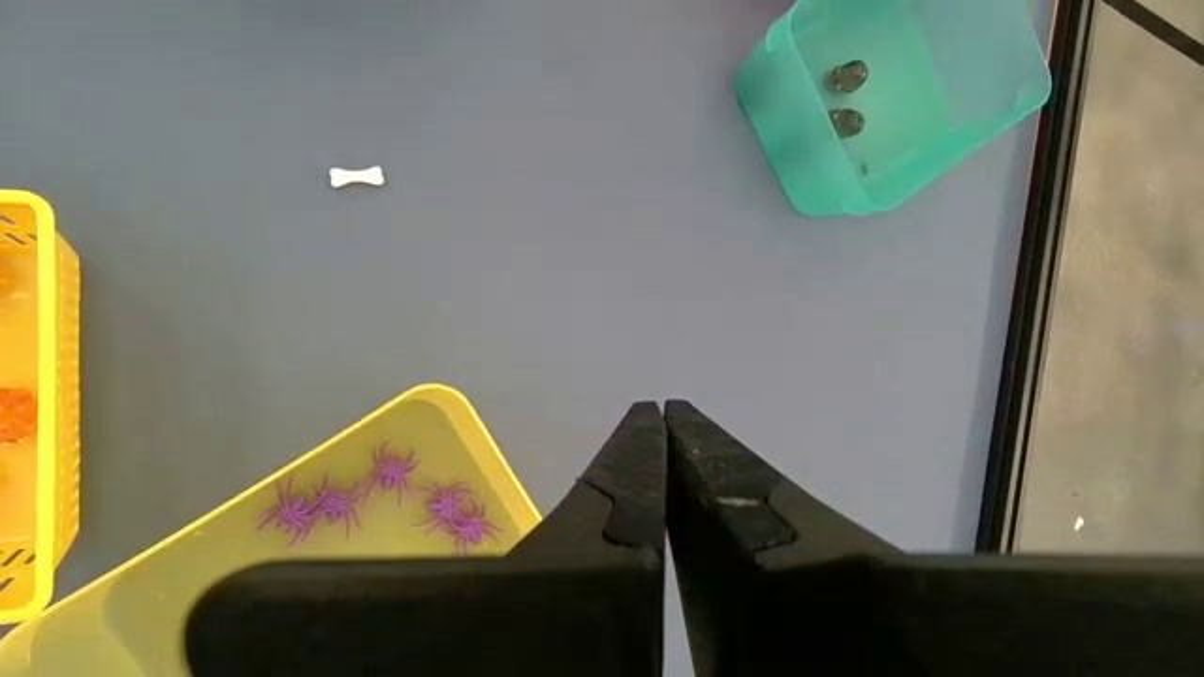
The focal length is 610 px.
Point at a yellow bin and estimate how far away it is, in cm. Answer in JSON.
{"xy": [40, 262], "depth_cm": 22.0}
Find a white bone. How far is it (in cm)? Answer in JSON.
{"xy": [345, 177], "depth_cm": 30.6}
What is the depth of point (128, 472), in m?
0.274
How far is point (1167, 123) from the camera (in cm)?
185.8
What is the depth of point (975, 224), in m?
0.463
